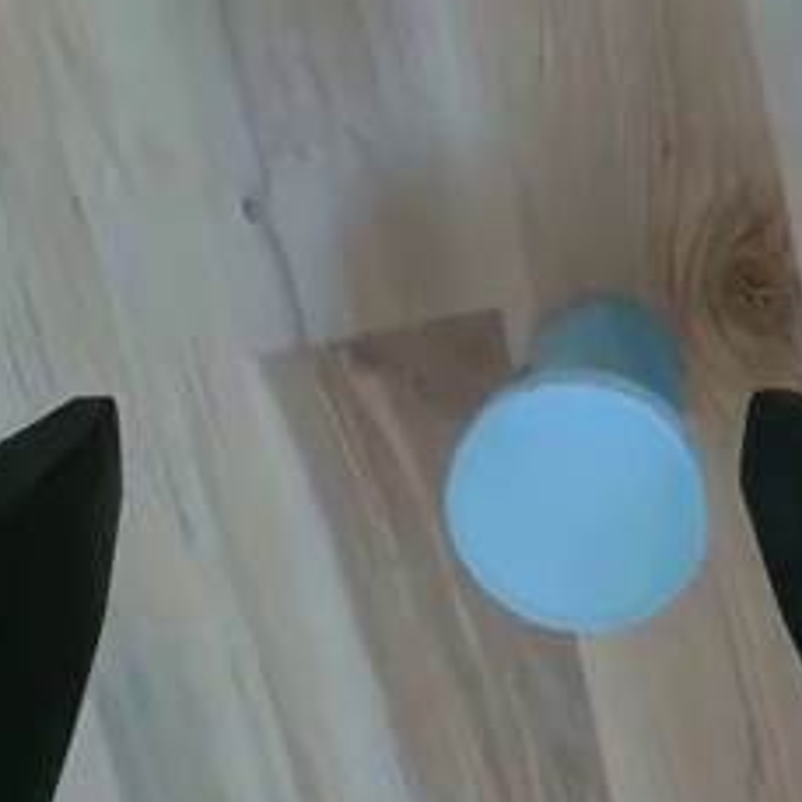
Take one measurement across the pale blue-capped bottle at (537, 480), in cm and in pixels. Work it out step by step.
Real size ~ 2.5 cm
Opposite edges: (444, 502), (690, 446)
Size in the image = sqrt((690 - 444)**2 + (502 - 446)**2) = 252 px
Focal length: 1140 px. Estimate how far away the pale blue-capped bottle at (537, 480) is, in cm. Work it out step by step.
Distance from the camera = focal length * real size / size in the image = 1140 * 2.5 / 252 = 11.3 cm
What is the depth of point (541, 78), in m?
0.17
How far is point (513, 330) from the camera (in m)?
0.18
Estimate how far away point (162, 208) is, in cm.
18.9
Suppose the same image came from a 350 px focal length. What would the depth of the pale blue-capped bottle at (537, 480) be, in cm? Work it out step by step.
Distance from the camera = focal length * real size / size in the image = 350 * 2.5 / 252 = 3.5 cm
